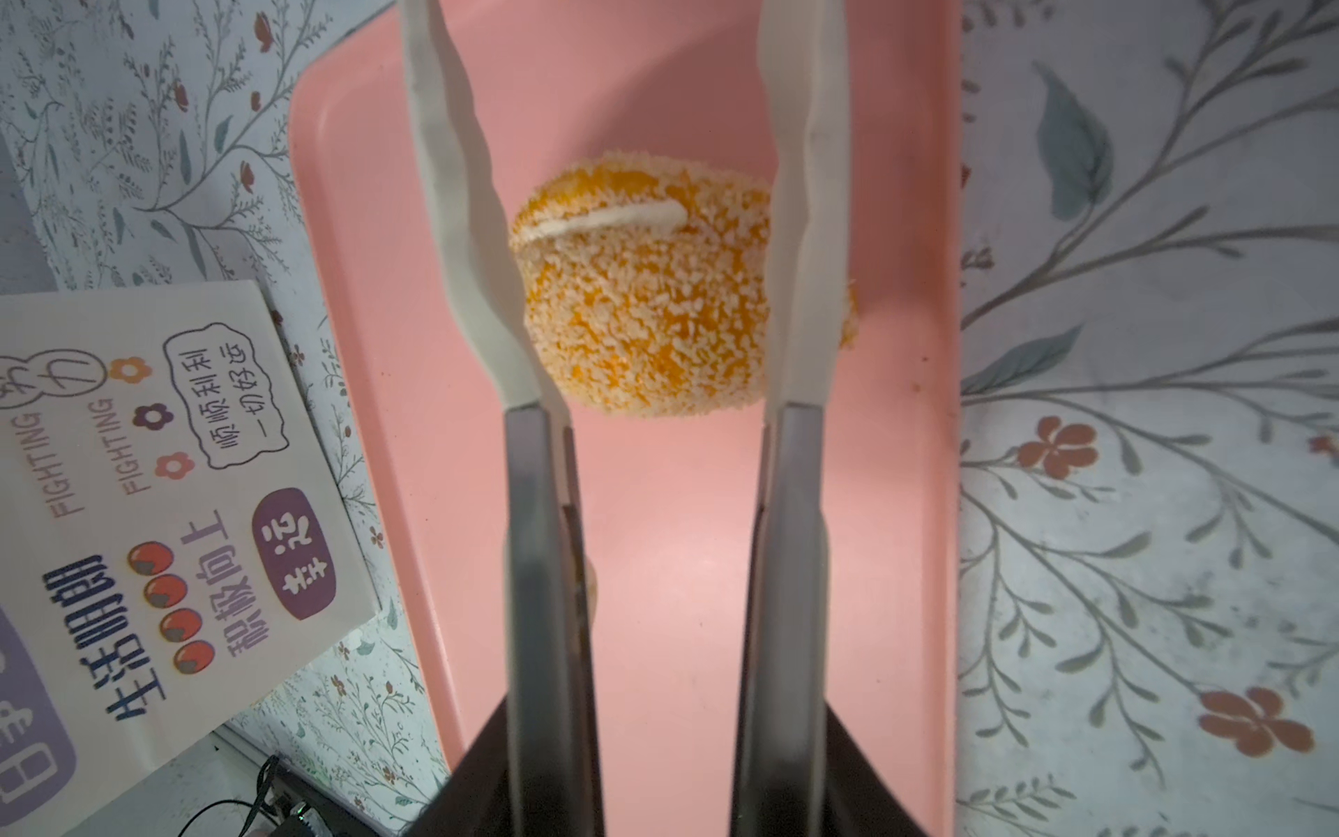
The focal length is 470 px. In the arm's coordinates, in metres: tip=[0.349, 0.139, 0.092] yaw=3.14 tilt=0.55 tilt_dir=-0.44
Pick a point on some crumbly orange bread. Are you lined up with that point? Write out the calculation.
Crumbly orange bread: pixel (639, 236)
Spot straight below the gripper: (770, 513)
Offset right in the image ≈ -0.018 m
Offset up in the image ≈ 0.081 m
Image right, in the arm's axes = (cos(yaw), sin(yaw)) = (cos(3.14), sin(3.14)) = (-1.000, 0.002)
Image up, in the arm's axes = (-sin(yaw), cos(yaw)) = (-0.002, -1.000)
Move = offset right × image right + offset up × image up = -0.018 × (-1.000, 0.002) + 0.081 × (-0.002, -1.000) = (0.018, -0.081) m
Target = tip + move = (0.349, 0.139) + (0.018, -0.081) = (0.367, 0.058) m
Length of the move = √(0.018² + (-0.081)²) = 0.083 m
Lined up (within 0.02 m)? 0.083 ≥ 0.02, so no
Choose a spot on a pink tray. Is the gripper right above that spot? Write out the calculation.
Pink tray: pixel (593, 77)
Spot straight below the gripper: (770, 513)
Offset right in the image ≈ -0.063 m
Offset up in the image ≈ 0.133 m
Image right, in the arm's axes = (cos(yaw), sin(yaw)) = (cos(3.14), sin(3.14)) = (-1.000, 0.002)
Image up, in the arm's axes = (-sin(yaw), cos(yaw)) = (-0.002, -1.000)
Move = offset right × image right + offset up × image up = -0.063 × (-1.000, 0.002) + 0.133 × (-0.002, -1.000) = (0.063, -0.133) m
Target = tip + move = (0.349, 0.139) + (0.063, -0.133) = (0.412, 0.006) m
Length of the move = √(0.063² + (-0.133)²) = 0.147 m
Lined up (within 0.02 m)? 0.147 ≥ 0.02, so no
